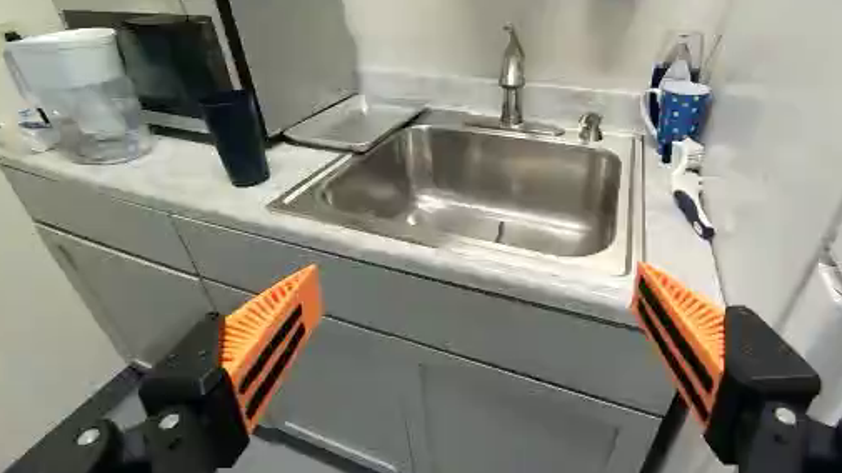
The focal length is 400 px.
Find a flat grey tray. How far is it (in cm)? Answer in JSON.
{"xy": [357, 122], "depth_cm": 102.3}
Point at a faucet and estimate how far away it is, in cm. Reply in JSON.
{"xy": [511, 77], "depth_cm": 91.9}
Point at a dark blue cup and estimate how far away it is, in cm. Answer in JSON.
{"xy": [237, 140], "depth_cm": 70.5}
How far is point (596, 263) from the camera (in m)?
0.556
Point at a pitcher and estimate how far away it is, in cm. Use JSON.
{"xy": [80, 99], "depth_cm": 75.9}
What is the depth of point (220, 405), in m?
0.113
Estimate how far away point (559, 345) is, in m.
0.566
